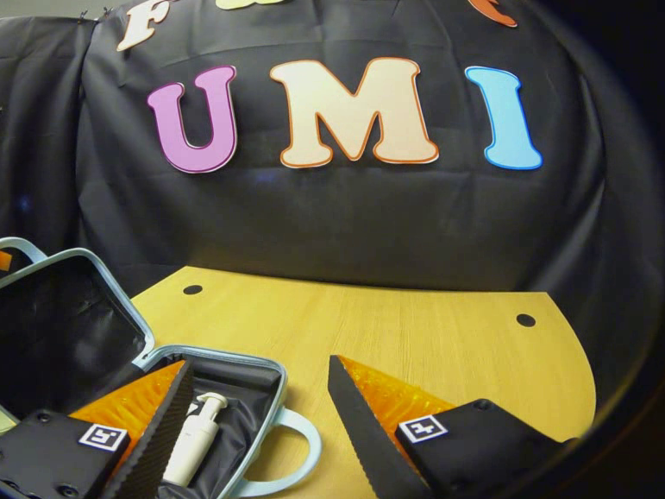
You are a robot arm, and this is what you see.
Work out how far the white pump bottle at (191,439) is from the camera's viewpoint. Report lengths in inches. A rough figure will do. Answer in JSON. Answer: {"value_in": 9}
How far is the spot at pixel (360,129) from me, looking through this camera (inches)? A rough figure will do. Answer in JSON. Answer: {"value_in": 24}
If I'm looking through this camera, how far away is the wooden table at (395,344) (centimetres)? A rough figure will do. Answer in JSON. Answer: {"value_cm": 52}
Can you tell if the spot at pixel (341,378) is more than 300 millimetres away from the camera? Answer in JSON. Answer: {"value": false}
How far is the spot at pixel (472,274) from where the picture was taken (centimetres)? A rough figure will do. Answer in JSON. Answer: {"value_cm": 69}
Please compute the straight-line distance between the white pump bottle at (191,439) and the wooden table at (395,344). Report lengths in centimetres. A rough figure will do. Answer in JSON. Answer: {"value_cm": 41}
